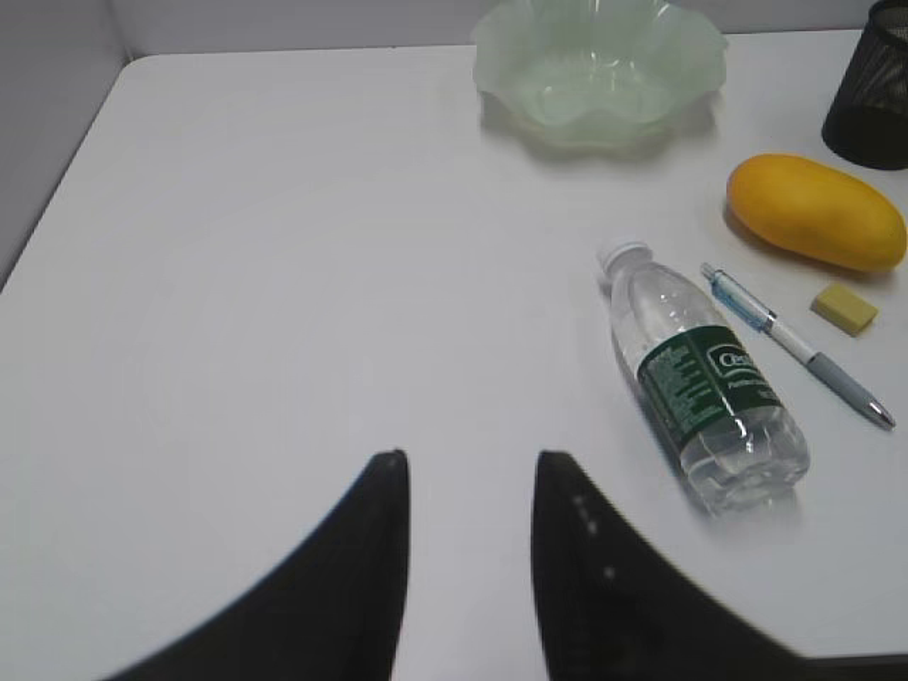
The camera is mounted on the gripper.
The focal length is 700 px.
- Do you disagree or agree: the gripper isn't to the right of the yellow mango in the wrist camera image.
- agree
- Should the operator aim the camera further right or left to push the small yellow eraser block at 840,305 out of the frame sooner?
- left
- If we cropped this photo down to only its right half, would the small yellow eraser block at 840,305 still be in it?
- yes
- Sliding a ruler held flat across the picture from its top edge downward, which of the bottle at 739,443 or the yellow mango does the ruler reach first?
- the yellow mango
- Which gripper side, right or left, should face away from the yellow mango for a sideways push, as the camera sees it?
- left
